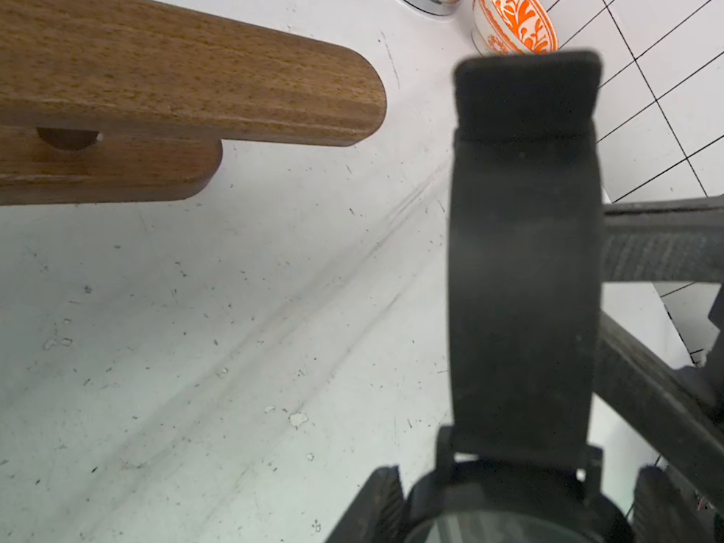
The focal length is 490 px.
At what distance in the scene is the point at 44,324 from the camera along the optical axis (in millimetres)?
249

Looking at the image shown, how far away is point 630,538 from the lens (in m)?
0.080

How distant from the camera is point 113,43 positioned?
208mm

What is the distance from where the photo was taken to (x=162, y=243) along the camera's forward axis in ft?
0.924

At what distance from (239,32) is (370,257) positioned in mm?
153

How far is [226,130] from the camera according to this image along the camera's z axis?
0.766ft

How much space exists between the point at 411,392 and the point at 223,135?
0.586 ft

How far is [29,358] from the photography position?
0.798 ft

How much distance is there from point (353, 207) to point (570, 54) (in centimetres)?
29.0

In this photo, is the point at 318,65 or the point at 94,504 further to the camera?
the point at 318,65

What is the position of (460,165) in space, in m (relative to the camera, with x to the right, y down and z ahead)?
(0.015, -0.015, 0.074)

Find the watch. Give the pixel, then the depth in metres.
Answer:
[521,298], 0.070 metres

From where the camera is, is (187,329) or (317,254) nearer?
(187,329)

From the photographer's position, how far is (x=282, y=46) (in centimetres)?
24.9

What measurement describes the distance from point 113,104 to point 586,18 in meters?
0.619

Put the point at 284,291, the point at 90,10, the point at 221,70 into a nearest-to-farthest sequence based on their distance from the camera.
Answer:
the point at 90,10
the point at 221,70
the point at 284,291

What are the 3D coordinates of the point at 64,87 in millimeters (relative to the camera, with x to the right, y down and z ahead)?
(-95, -60, 197)

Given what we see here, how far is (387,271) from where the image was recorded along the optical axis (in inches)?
13.72
